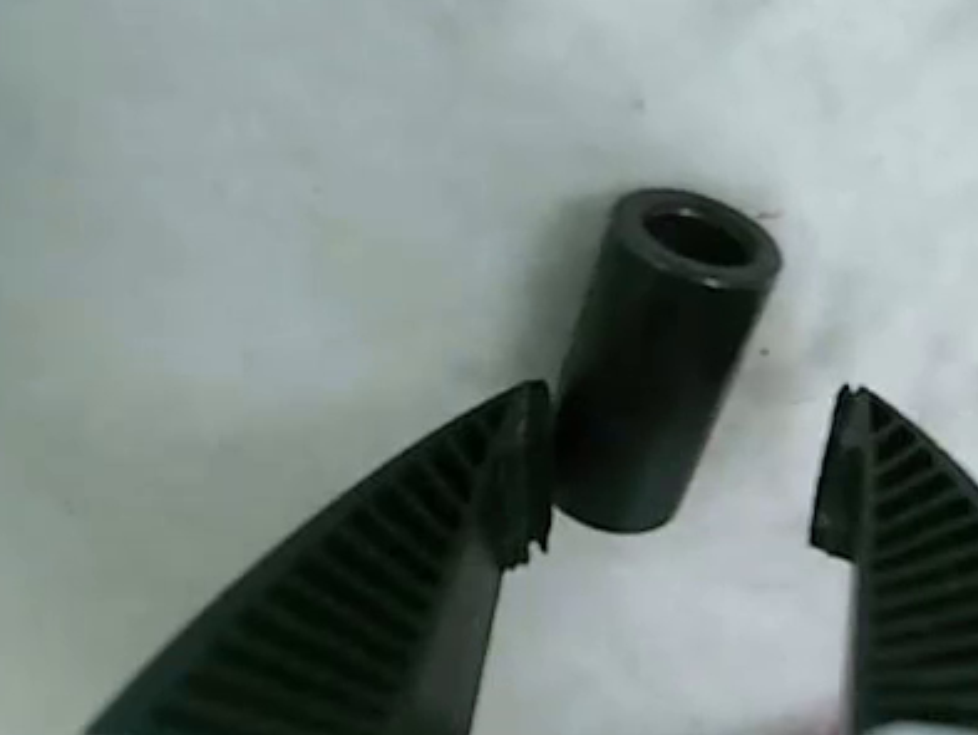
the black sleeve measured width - 1.9 centimeters
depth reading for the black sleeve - 12.4 centimeters
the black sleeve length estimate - 4.2 centimeters
